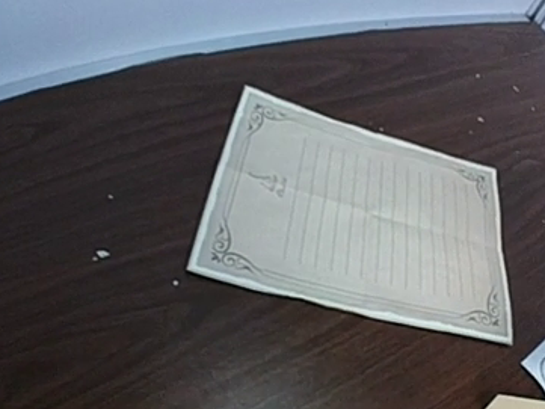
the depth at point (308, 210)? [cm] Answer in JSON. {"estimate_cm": 39.7}
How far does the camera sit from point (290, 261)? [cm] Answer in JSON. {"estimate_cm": 36.6}
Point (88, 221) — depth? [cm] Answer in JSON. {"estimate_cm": 34.9}
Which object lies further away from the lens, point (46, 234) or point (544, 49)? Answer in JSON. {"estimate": "point (544, 49)"}
